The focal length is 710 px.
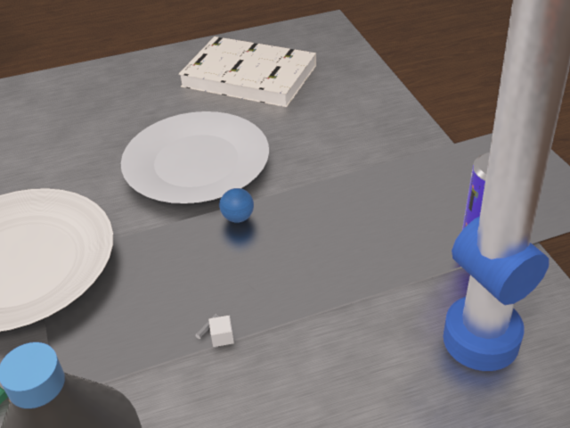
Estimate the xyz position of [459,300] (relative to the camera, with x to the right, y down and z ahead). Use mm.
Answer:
(181, 90, 736)

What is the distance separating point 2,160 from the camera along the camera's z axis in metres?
1.013

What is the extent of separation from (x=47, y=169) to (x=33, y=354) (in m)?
0.670

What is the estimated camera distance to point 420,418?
26.64 inches

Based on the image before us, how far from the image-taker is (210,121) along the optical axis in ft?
3.405

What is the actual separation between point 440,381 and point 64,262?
455 millimetres

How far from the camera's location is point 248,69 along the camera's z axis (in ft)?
3.659

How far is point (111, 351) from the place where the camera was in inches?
29.43

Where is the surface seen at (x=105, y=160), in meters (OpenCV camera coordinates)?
(-0.256, -0.077, 1.001)

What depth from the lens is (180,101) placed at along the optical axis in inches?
43.43

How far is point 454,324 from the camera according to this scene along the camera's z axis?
2.343ft

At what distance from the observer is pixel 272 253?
844mm

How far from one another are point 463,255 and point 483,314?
68mm

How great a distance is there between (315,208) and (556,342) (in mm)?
324

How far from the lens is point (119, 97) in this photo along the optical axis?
1.119 meters

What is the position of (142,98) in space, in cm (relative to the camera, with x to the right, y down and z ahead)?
(-22.7, -18.3, 111.4)
